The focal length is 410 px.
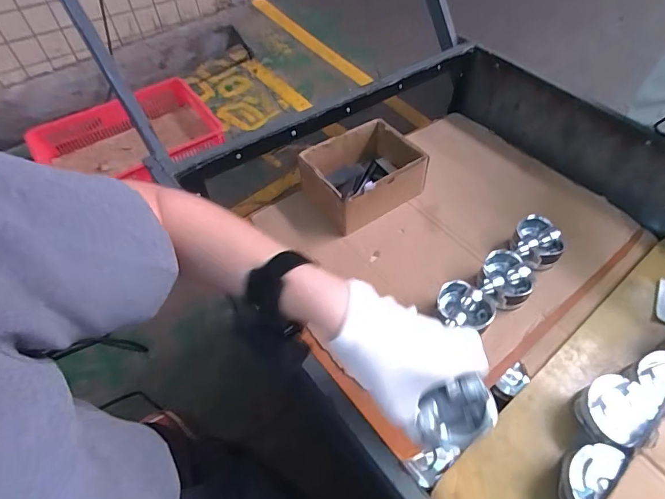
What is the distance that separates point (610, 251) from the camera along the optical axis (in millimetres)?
684

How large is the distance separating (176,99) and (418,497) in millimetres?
1805

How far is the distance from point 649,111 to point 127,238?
916mm

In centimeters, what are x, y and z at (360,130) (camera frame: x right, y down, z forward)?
(5.7, -23.2, 78.7)

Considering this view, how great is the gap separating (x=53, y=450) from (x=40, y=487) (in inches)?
0.70

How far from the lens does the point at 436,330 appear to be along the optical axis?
35.4cm

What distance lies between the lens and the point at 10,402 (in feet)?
0.652

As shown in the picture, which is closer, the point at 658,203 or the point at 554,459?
the point at 554,459

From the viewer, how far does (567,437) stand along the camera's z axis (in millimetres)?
512

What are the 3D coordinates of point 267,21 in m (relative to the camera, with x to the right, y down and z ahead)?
(-0.328, -1.184, 2.137)

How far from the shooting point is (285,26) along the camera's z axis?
212.1 cm

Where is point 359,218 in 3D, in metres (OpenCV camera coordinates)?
(0.052, -0.057, 0.738)

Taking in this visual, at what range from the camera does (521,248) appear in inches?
26.27

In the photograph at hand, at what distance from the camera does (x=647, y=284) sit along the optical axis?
63.9cm

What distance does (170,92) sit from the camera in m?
1.773

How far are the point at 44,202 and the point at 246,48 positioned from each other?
2.087 metres

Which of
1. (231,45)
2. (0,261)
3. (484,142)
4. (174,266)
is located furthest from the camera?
(231,45)

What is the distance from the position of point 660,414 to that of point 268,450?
0.490m

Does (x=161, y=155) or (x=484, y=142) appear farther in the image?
(x=484, y=142)

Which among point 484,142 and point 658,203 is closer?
point 658,203

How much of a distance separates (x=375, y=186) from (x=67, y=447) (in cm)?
55.3

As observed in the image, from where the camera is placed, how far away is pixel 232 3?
2.245 meters

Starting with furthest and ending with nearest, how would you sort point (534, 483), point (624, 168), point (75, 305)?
point (624, 168)
point (534, 483)
point (75, 305)
